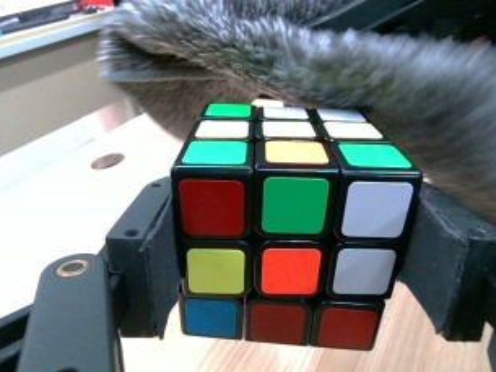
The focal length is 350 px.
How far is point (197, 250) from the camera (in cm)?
8.0
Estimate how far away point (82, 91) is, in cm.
164.7
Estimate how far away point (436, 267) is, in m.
0.07
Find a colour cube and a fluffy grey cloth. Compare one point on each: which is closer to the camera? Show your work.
Colour cube: at (296, 184), depth ≈ 7.2 cm
Fluffy grey cloth: at (194, 52), depth ≈ 12.6 cm
Depths: 7.2 < 12.6
Closer to the camera: colour cube
